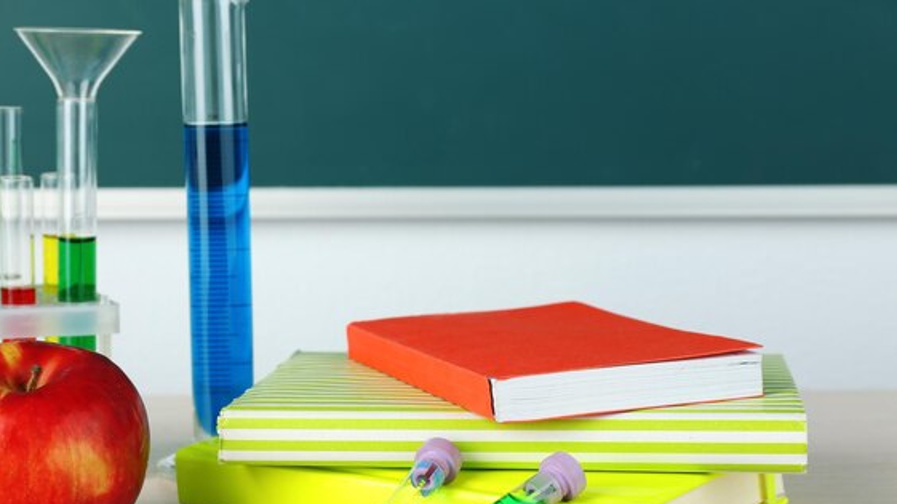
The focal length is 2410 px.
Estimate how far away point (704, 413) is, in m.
0.832
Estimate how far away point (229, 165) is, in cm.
94.9
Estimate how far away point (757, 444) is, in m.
0.830
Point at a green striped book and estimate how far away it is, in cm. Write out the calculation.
Pixel: (411, 415)
Endpoints: (219, 415), (805, 439)
Size in pixels = sqrt((805 - 219)^2 + (439 - 415)^2) = 586 px
Actual size ≈ 20.5 cm
Distance from the camera = focal length * actual size / size in pixels = 2410 * 20.5 / 586 = 84.3 cm
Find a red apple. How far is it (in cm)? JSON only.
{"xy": [29, 450], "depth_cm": 79.7}
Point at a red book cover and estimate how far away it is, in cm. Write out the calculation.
Pixel: (517, 346)
Endpoints: (350, 352), (753, 343)
Size in pixels = sqrt((753 - 350)^2 + (352 - 343)^2) = 403 px
Actual size ≈ 15.0 cm
Distance from the camera = focal length * actual size / size in pixels = 2410 * 15.0 / 403 = 89.7 cm
